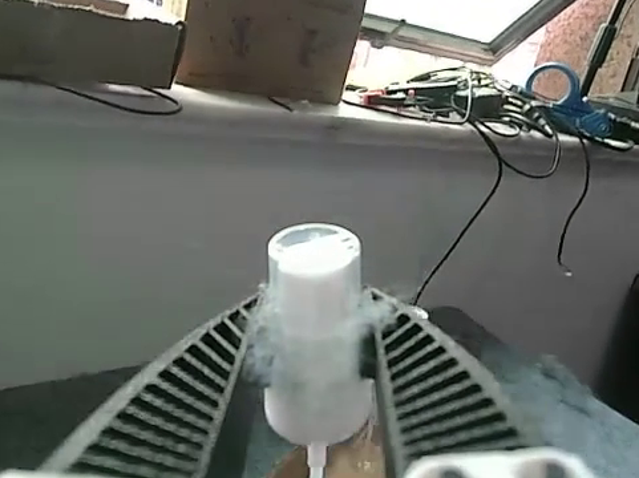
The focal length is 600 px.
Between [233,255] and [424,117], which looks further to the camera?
[424,117]

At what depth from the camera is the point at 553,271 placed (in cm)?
102.3

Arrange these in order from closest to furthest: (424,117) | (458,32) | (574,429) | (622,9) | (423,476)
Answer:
(423,476)
(574,429)
(424,117)
(622,9)
(458,32)

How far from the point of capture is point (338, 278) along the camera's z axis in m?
0.11

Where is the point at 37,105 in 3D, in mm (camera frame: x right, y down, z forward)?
(-204, -97, 429)

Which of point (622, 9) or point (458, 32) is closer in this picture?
point (622, 9)

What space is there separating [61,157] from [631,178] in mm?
988

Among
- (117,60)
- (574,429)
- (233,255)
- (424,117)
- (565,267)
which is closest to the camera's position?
(117,60)

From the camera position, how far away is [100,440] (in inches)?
3.56

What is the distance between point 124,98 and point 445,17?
1.40m

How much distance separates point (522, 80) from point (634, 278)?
1.630 feet

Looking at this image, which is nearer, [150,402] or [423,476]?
[423,476]

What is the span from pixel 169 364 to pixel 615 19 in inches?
58.72

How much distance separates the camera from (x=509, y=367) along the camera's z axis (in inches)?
29.50

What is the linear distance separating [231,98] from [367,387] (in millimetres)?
491

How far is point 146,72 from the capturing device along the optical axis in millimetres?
464

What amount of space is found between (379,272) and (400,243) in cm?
4.5

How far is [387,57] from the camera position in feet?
5.35

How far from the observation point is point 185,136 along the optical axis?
51.7 centimetres

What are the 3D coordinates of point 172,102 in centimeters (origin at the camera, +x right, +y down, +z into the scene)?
(-12.4, -11.5, 49.9)

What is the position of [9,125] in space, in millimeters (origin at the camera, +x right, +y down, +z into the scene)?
(-222, -82, 425)

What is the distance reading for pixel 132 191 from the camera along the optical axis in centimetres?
50.5

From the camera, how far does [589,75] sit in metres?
1.35
